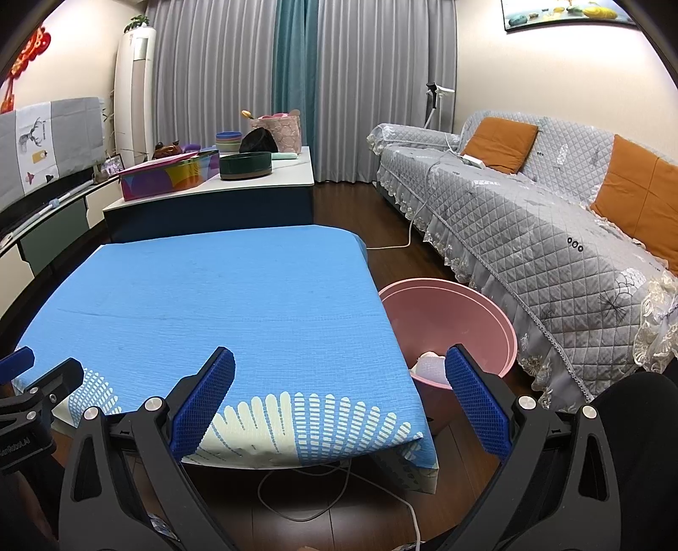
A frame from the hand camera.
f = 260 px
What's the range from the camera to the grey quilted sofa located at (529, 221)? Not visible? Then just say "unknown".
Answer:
51.1 centimeters
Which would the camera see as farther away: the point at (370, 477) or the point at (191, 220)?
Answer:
The point at (191, 220)
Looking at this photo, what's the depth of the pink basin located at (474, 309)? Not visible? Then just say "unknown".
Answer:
44.1 centimeters
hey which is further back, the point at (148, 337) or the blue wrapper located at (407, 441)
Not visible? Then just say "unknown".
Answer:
unknown
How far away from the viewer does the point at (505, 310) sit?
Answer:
62.0 centimeters
